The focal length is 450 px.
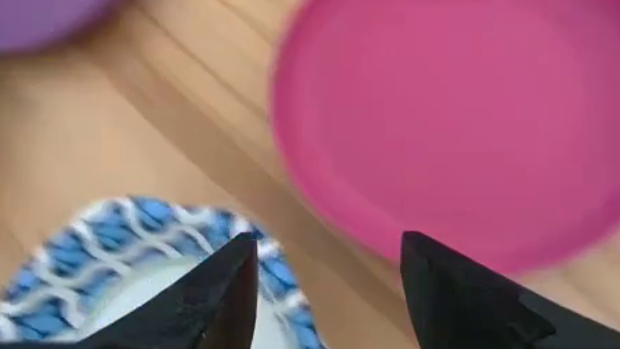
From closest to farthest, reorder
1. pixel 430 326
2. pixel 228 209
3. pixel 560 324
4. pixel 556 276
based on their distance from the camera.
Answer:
pixel 560 324, pixel 430 326, pixel 556 276, pixel 228 209

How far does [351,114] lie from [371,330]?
0.118 m

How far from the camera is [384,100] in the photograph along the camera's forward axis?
10.10 inches

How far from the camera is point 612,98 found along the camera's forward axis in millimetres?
226

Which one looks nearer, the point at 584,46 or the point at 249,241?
the point at 249,241

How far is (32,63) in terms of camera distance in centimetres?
31.3

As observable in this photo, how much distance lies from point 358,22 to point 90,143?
188 millimetres

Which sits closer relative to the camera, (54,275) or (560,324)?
(560,324)

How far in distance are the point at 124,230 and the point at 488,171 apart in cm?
18.9

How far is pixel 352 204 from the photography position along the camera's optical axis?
9.28 inches

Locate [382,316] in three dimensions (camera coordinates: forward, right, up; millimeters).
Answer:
(229, 37, -73)

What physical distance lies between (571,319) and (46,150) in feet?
1.032

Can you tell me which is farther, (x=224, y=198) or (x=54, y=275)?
(x=224, y=198)

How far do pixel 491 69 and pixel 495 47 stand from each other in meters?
0.014

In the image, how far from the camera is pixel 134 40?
0.303m

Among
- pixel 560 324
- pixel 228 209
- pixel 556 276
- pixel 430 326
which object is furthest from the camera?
pixel 228 209

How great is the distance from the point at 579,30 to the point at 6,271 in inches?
14.30

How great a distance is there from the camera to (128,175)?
0.276 m

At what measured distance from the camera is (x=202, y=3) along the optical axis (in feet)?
0.988

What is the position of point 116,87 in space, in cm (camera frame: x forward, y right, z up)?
(29.5, -13.1, 5.9)

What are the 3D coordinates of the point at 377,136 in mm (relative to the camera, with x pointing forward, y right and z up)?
(251, 37, 21)

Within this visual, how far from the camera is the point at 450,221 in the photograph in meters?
0.229

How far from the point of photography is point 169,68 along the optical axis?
29.2 cm
